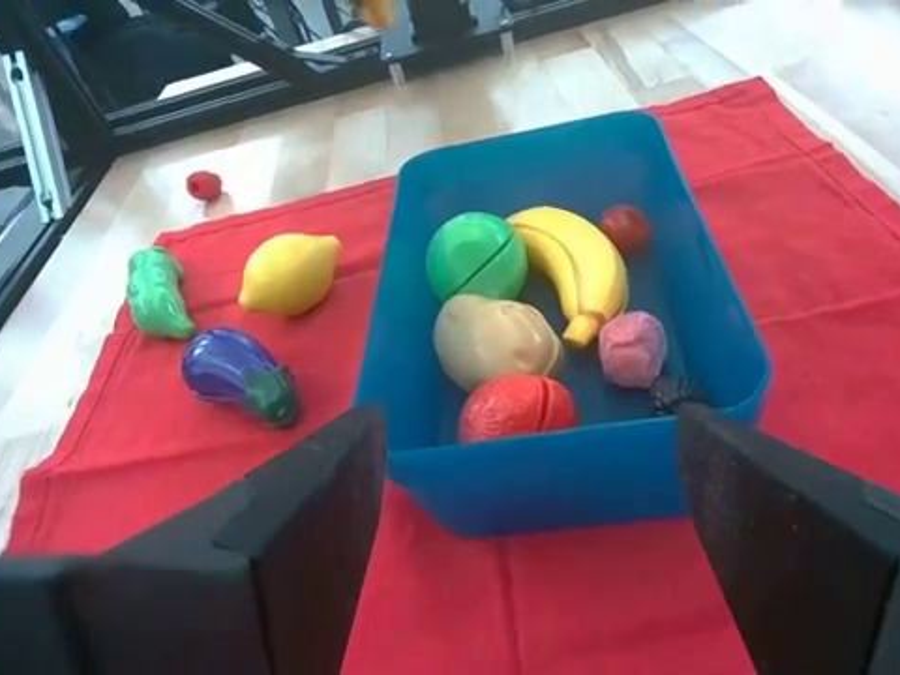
If the end effector travels 100mm straight along where it's pointed, does it stop short of the banana near <569, 246>? Write 1 for yes and 0 for no.
1
How far should the hand move laterally to line up with the banana near <569, 246>, in mm? A rough figure will do.
29mm to the right
